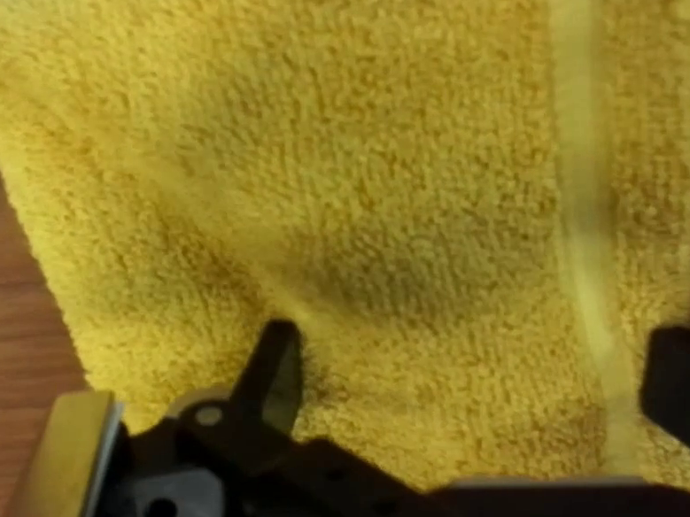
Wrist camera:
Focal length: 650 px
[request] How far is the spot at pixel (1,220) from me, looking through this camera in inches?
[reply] 6.7 inches
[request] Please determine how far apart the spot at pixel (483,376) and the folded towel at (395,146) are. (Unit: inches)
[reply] 2.4 inches
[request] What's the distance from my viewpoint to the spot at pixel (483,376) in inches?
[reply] 6.3 inches
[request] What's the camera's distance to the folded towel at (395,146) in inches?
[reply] 5.7 inches
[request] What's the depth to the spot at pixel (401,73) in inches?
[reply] 5.6 inches
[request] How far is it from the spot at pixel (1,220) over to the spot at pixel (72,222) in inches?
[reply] 1.1 inches
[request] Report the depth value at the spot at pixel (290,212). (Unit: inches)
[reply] 5.9 inches
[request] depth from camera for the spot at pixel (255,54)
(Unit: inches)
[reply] 5.5 inches
